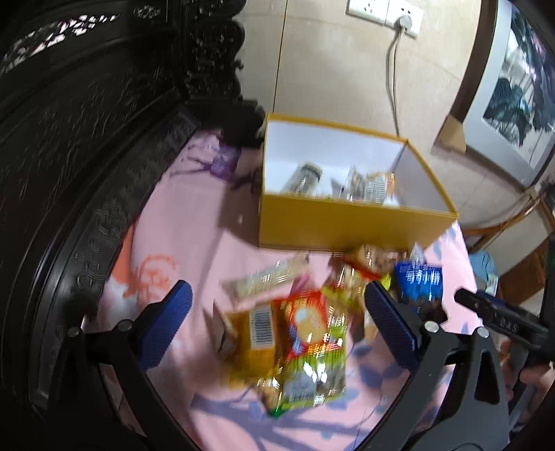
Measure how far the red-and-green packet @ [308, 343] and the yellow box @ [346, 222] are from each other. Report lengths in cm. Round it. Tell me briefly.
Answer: About 16 centimeters apart.
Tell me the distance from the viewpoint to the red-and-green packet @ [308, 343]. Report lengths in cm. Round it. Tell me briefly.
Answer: Maybe 19 centimeters.
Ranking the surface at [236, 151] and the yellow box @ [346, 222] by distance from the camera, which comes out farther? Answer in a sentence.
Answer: That would be the surface at [236, 151].
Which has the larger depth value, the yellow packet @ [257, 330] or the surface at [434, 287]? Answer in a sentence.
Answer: The surface at [434, 287] is the more distant one.
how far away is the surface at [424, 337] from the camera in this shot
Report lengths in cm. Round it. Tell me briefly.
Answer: Roughly 6 centimeters.
